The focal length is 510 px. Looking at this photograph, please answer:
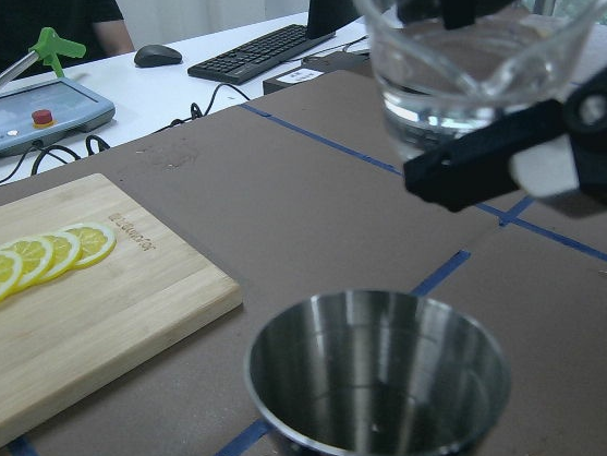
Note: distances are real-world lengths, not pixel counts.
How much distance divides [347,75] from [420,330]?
679 mm

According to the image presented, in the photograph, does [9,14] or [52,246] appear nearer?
[52,246]

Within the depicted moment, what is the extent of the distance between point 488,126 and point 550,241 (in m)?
0.353

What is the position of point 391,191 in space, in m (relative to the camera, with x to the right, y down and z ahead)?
(0.088, -0.036, 0.500)

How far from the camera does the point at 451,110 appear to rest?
12.2 cm

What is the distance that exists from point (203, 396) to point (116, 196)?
23.6 cm

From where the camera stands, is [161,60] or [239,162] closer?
[239,162]

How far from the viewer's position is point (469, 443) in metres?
0.116

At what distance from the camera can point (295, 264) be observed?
41.1 cm

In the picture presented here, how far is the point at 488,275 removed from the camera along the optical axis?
0.393 metres

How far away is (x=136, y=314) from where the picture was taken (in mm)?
345

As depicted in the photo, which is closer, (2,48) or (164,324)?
(164,324)

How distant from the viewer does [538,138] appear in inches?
4.22

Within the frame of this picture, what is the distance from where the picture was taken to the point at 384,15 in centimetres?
11.8

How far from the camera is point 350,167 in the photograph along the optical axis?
545 mm

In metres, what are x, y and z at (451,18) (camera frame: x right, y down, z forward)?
(0.036, -0.051, 0.122)

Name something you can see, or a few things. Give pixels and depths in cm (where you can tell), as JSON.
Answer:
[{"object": "metal cup", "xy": [380, 385], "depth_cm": 17.2}, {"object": "glass", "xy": [484, 42]}]

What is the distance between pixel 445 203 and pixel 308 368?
72 millimetres
